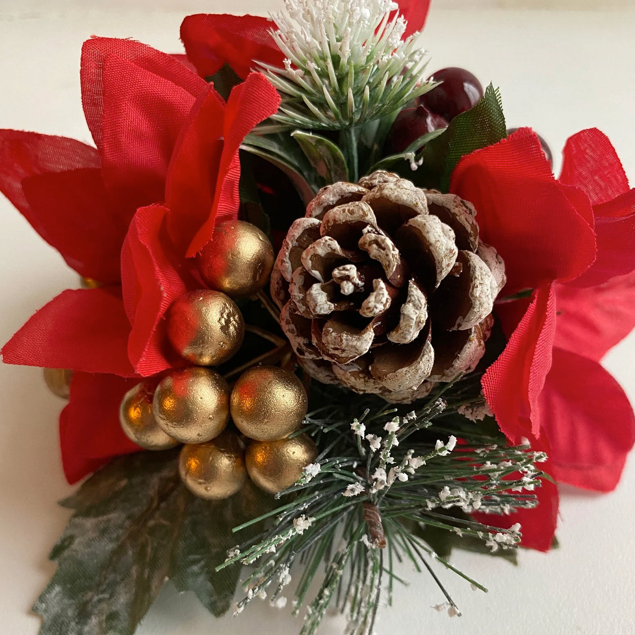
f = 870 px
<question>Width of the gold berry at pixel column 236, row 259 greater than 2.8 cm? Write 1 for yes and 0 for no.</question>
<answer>0</answer>
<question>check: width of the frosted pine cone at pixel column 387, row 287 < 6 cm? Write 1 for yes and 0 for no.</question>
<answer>1</answer>
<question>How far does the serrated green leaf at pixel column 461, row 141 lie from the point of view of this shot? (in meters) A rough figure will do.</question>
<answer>0.15 m</answer>
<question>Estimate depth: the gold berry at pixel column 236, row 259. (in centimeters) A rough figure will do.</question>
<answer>15 cm</answer>
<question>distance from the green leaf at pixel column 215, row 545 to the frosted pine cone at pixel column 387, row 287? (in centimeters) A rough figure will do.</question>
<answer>6 cm</answer>
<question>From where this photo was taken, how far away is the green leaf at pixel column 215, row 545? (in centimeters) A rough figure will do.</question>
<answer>16 cm</answer>
